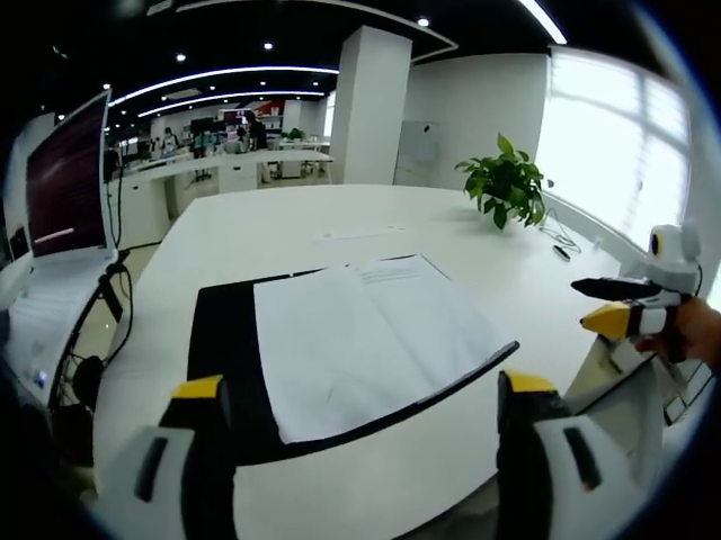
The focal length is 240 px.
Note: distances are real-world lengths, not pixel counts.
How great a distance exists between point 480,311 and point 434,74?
385.8 centimetres

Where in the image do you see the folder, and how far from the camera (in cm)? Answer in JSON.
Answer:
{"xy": [227, 348], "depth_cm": 27.7}

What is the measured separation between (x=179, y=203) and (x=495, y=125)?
4.08m

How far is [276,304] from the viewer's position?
1.197 ft

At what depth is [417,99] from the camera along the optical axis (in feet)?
9.76

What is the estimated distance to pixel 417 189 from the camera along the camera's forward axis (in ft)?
4.12

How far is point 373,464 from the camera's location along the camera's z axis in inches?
7.05

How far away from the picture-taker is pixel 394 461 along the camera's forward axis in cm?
18.2

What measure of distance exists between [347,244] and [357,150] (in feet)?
8.11

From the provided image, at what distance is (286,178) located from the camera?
443.9cm

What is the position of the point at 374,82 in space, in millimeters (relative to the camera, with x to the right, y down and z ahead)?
(132, -2236, 2177)

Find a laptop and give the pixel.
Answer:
[62, 191]

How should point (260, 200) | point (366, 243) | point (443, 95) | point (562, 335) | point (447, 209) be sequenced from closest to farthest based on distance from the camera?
1. point (562, 335)
2. point (366, 243)
3. point (260, 200)
4. point (447, 209)
5. point (443, 95)

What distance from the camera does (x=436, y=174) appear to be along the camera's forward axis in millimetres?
3005

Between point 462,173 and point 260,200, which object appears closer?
point 260,200

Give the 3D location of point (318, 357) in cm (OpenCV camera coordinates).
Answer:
(-5.8, 11.2, 28.7)

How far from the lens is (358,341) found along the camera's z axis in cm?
31.5

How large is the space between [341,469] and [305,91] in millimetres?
7379

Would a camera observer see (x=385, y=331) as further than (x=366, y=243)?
No
